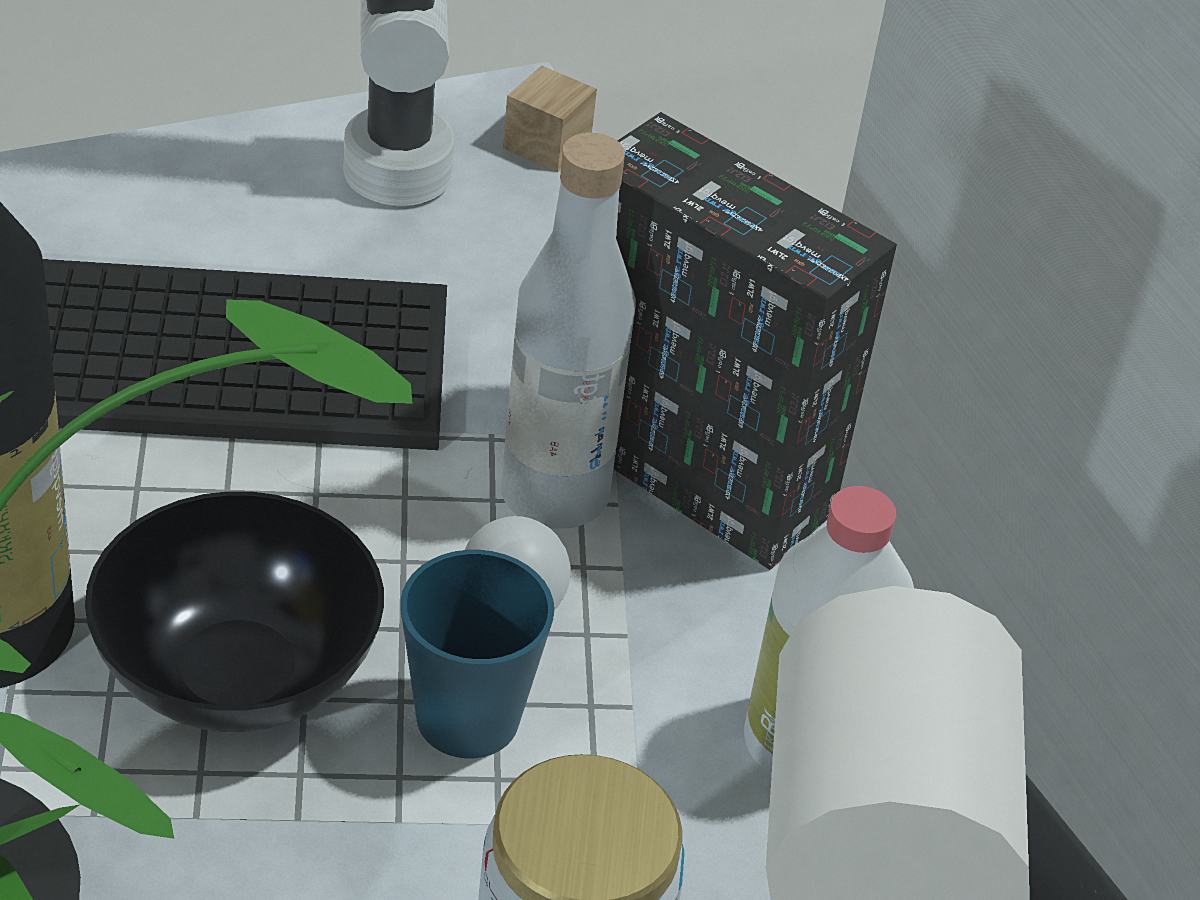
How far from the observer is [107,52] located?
2.638m

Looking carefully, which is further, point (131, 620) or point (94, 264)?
point (94, 264)

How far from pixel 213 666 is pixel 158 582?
53 mm

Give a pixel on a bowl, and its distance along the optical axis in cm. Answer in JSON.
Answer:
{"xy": [234, 609], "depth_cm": 121.5}

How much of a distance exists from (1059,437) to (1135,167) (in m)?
0.222

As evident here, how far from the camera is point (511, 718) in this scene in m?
1.153

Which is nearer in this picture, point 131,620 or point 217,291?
point 131,620

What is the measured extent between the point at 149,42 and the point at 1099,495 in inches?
57.21

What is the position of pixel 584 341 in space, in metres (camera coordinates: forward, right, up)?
(1.191, -0.008, 0.054)

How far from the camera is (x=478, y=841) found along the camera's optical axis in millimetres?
1132

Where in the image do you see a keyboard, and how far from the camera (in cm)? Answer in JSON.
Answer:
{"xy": [252, 401], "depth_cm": 131.3}

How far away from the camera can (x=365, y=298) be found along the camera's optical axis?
4.542 feet

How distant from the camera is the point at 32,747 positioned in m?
0.803

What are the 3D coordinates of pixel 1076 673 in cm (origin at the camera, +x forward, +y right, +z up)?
(164.9, 33.0, -15.5)

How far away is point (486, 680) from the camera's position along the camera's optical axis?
3.648 feet

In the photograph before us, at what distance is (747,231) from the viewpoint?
1175mm

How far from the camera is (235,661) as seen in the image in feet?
3.908

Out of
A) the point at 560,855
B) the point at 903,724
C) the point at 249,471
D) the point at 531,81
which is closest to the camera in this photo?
the point at 903,724

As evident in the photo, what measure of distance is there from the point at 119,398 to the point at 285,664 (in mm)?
432
